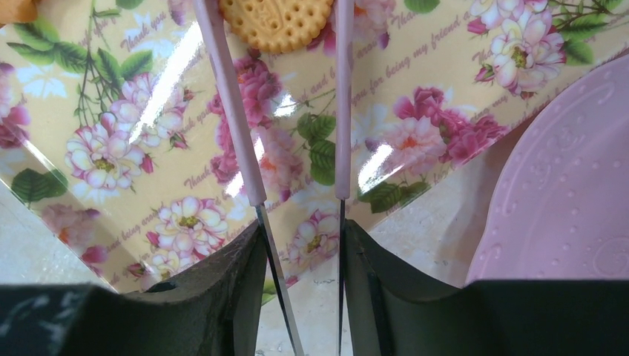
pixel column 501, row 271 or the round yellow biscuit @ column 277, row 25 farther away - Pixel column 501, row 271.
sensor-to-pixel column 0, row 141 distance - 15.6 cm.
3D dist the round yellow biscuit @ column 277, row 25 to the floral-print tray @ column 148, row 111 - 7.5 cm.
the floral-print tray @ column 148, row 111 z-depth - 15.5 cm.
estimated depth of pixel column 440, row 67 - 14.8 cm.
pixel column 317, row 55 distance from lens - 14.7 cm.
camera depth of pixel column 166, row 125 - 15.6 cm.
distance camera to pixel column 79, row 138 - 15.9 cm.
